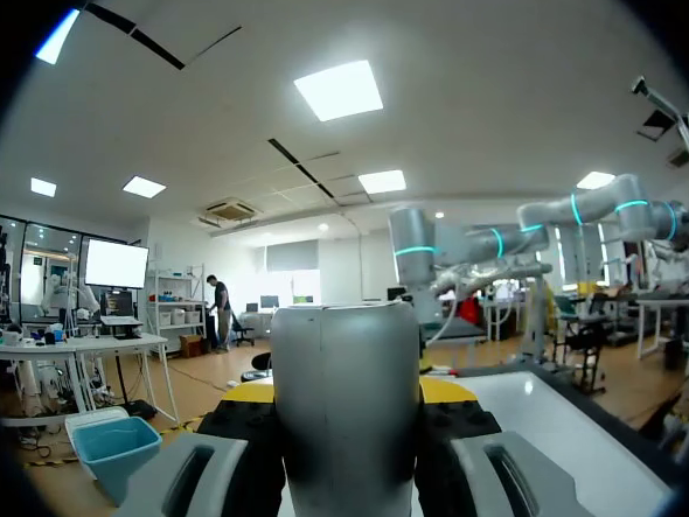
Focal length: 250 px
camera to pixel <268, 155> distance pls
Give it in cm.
Somewhere near 259.5 cm.
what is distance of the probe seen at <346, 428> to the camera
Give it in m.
It's 0.062 m away.
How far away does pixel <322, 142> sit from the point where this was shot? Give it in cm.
About 246.2 cm.
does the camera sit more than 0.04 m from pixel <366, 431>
yes
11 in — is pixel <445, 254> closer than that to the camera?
no
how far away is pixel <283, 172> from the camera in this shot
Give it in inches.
Roughly 118.5 in from the viewpoint.
